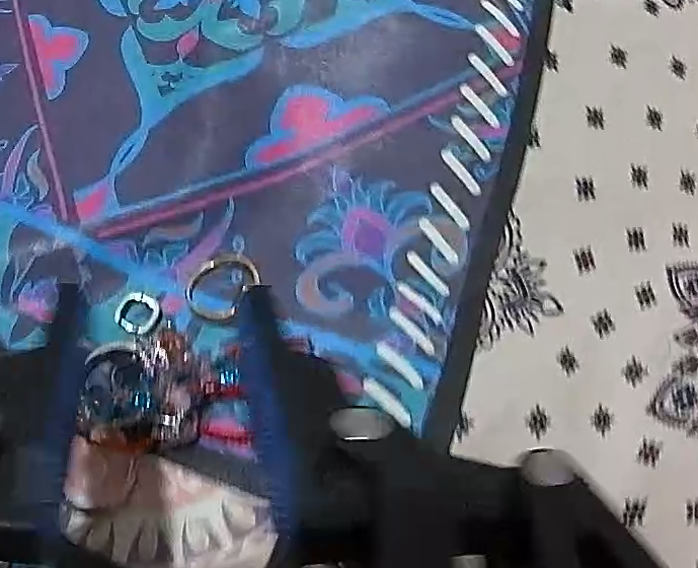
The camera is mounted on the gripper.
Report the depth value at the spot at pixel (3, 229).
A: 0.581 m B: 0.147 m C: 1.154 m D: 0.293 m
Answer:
B
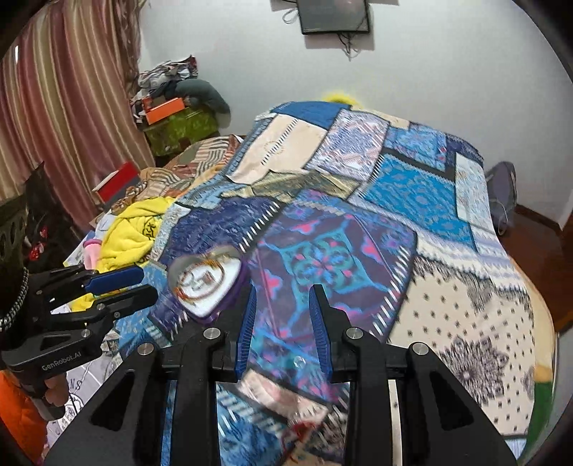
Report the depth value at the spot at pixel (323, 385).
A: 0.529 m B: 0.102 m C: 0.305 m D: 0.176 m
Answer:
D
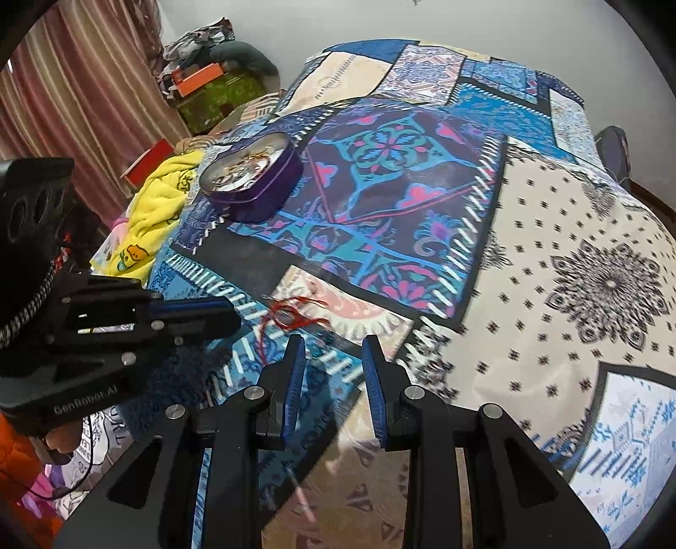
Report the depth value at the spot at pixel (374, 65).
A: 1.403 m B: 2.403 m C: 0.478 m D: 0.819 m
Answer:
C
